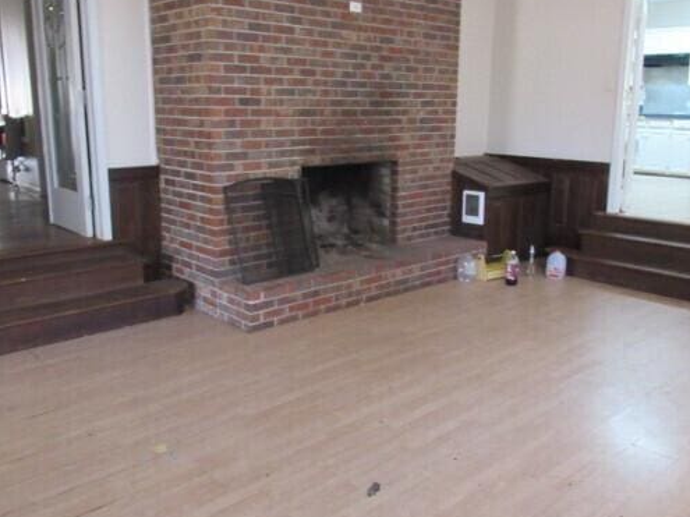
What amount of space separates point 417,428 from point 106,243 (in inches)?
102

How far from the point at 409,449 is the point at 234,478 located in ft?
2.38

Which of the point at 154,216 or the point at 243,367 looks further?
the point at 154,216

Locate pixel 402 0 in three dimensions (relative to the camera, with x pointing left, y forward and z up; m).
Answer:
(-0.45, 4.98, 2.01)

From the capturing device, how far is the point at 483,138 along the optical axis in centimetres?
649

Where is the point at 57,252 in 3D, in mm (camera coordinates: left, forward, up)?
(1844, 4160, 36)

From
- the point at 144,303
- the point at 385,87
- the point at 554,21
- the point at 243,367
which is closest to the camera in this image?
the point at 243,367

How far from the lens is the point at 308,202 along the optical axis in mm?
4710

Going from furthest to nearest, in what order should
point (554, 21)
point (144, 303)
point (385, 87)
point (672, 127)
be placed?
point (672, 127), point (554, 21), point (385, 87), point (144, 303)

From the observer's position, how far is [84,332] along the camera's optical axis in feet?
12.8

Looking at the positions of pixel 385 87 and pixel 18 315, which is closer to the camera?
pixel 18 315

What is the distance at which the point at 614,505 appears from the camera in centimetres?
232

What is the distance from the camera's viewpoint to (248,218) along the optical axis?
4.36 metres

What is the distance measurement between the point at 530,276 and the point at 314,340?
234 cm

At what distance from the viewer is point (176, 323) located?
4155 millimetres

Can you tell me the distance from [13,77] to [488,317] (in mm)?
5755

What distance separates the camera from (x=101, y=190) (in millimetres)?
4439

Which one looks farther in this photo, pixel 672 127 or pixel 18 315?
pixel 672 127

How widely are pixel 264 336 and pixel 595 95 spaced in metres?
3.76

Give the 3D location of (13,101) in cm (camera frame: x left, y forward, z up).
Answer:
(368, 716, 175)

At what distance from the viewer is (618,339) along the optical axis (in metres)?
3.98

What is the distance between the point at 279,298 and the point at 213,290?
47 centimetres

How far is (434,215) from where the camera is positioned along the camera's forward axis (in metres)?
5.62
